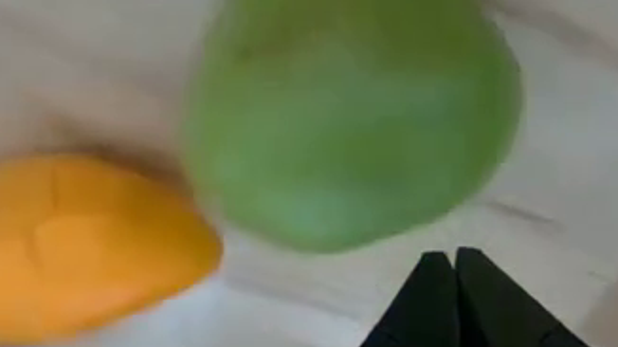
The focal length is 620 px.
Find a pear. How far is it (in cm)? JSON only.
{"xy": [345, 55], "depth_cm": 11.2}
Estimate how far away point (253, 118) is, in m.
0.118
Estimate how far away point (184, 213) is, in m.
0.182
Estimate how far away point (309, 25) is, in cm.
11.4
